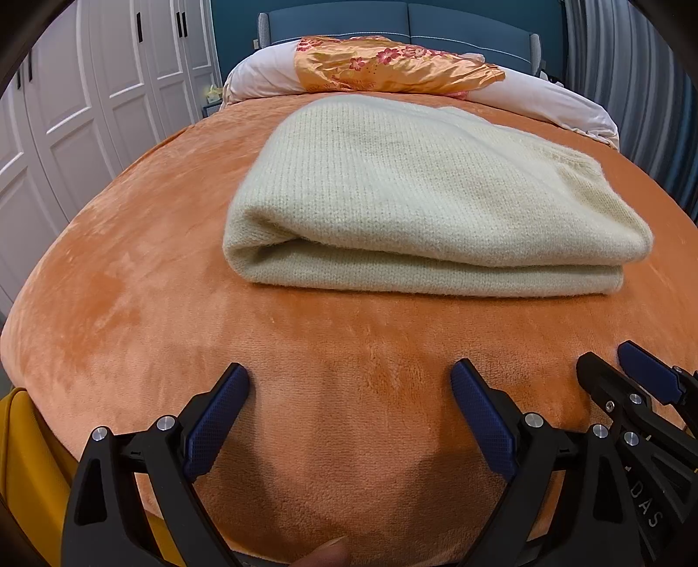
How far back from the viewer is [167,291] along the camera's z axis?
0.447ft

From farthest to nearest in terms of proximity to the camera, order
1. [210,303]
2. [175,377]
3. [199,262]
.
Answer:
1. [199,262]
2. [210,303]
3. [175,377]

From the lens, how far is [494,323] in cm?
11.4

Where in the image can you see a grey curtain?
[632,87]

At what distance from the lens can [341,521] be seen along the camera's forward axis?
68mm

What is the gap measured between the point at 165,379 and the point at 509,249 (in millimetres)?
165

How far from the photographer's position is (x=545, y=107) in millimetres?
610

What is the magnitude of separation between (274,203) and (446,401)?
10.2 centimetres

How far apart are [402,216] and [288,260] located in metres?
0.056

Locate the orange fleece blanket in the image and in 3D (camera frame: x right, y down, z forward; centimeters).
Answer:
(130,284), at (-15.5, -0.7, 14.4)

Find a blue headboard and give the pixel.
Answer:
(392, 22)

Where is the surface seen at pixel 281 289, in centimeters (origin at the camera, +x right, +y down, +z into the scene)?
(-3.5, -0.2, 13.2)

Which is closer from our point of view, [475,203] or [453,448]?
[453,448]

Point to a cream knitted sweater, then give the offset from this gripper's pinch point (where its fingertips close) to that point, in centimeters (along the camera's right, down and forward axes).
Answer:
(415, 187), offset (2.7, -8.0, -2.5)

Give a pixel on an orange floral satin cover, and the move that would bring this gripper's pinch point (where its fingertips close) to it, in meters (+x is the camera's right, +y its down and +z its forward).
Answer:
(384, 65), offset (0.114, -0.805, 0.535)

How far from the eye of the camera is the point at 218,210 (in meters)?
0.195

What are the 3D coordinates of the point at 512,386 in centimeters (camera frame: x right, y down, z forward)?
(6.7, 3.9, 9.3)

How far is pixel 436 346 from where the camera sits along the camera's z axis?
0.108 meters

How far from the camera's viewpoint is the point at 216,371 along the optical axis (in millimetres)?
103

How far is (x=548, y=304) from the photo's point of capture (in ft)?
0.389

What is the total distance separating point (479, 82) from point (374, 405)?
1004 millimetres

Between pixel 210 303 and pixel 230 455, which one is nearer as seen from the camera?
pixel 230 455
